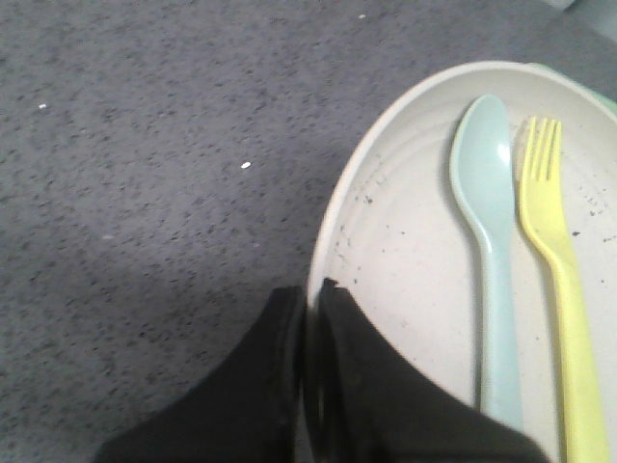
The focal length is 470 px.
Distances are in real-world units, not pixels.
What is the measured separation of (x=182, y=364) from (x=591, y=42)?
514 millimetres

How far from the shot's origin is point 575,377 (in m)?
0.184

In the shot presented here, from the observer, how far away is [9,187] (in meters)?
0.236

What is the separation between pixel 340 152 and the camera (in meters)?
0.321

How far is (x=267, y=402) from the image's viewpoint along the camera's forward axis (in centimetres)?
6.8

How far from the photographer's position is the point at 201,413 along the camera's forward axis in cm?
6.5

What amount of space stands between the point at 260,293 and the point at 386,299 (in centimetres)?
11.4

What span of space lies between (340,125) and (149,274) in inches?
6.43

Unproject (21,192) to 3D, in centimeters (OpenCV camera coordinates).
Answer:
(-14.3, -0.9, 23.7)

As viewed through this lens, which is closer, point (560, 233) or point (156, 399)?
point (560, 233)

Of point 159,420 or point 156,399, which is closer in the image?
point 159,420

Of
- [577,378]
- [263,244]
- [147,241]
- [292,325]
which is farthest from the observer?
[263,244]

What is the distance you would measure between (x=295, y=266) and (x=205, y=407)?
20.9 cm

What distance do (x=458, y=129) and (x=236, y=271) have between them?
0.456 ft

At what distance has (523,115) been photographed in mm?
202

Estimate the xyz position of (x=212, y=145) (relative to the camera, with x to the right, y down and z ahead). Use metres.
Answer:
(-0.059, -0.039, 0.287)

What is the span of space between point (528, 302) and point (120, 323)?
7.33 inches

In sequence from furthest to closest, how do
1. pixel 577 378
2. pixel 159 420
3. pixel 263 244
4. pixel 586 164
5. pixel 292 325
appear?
pixel 263 244
pixel 586 164
pixel 577 378
pixel 292 325
pixel 159 420

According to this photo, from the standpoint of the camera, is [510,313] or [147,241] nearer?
[510,313]

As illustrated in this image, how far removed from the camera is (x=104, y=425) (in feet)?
0.698

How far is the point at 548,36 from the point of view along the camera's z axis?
473mm

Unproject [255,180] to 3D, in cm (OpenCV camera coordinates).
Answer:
(-3.3, -1.8, 28.8)

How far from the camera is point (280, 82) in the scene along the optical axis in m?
0.324
